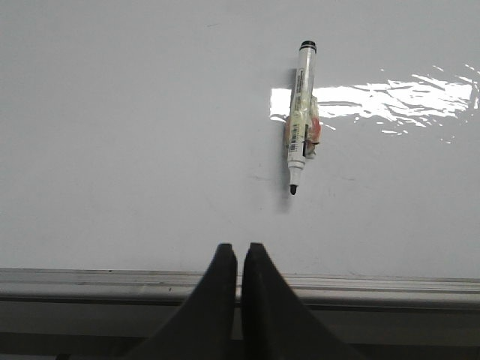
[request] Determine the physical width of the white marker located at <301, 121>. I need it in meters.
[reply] 0.016
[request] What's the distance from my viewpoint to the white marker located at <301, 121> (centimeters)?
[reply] 30.0
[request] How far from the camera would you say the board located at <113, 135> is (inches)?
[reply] 12.8
